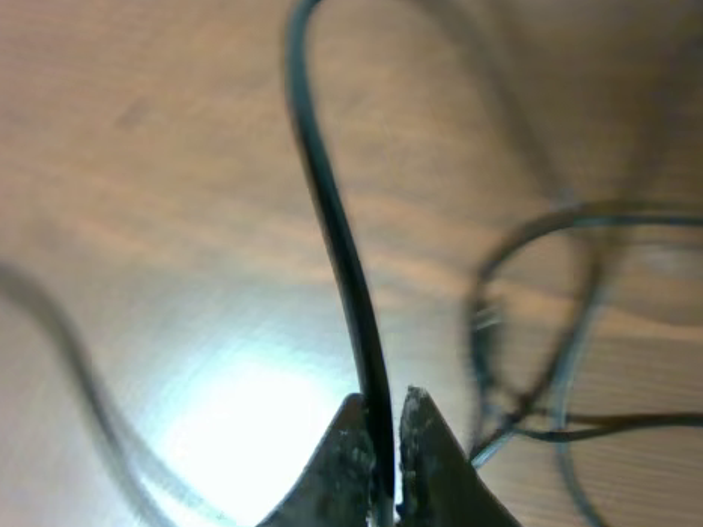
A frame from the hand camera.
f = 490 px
Tell me how far into the scene the point at (x=103, y=426) sits, measured from the camera. Report lengths in m.

0.262 m

What is the depth value of the point at (x=164, y=39)? Report lengths in m.

0.251 m

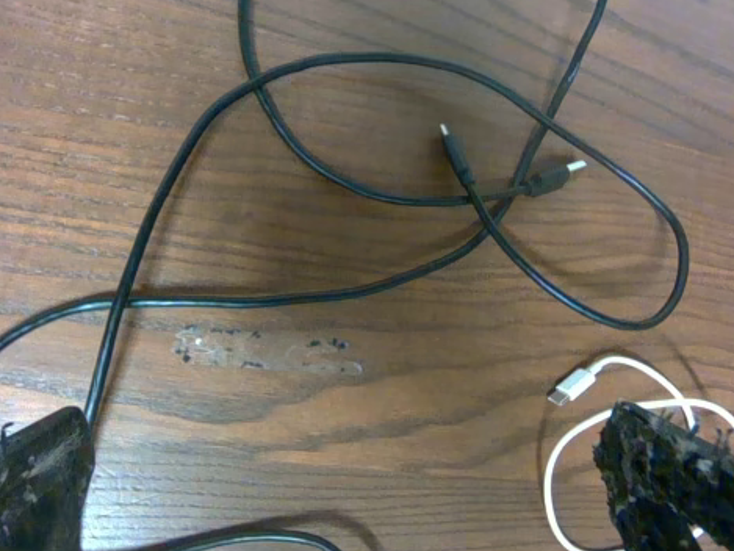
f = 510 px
Tell me how far into the scene the point at (x=703, y=194) sits, measured from the camera. Report lengths in m.

0.304 m

What is the depth value of the point at (x=152, y=478)? Report lengths in m.

0.197 m

